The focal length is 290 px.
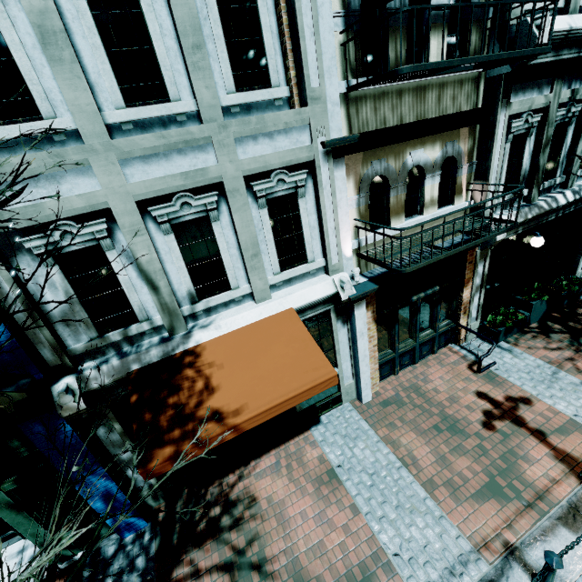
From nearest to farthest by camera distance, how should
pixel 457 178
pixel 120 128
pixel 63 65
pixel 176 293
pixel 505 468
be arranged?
pixel 63 65 < pixel 120 128 < pixel 176 293 < pixel 505 468 < pixel 457 178

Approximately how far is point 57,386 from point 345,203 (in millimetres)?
5659

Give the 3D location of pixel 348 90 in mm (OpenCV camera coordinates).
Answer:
(963, -3343, 4852)

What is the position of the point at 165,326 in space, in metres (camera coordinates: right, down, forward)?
(-2.12, 0.59, 4.90)

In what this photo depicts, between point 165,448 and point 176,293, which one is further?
point 176,293

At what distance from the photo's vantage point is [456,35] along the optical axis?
4020 millimetres

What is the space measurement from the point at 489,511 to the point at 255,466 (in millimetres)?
4598

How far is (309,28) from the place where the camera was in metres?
4.22

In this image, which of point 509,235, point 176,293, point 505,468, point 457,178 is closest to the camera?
point 176,293

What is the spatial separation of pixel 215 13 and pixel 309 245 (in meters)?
3.71

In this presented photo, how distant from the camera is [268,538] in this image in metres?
5.39

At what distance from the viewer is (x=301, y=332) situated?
5203mm

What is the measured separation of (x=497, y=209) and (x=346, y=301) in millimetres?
5011

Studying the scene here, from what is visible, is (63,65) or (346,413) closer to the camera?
(63,65)

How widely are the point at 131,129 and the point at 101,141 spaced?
0.47 m

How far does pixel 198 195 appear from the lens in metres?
4.57

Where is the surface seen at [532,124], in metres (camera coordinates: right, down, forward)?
(5.64, -3.90, 6.80)

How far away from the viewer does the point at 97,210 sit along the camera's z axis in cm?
410

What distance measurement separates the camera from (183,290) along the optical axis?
5.01m

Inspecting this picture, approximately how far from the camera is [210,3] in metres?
4.02

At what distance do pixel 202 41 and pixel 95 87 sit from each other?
157cm

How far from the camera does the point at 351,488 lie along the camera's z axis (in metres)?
5.86

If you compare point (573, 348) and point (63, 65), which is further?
point (573, 348)
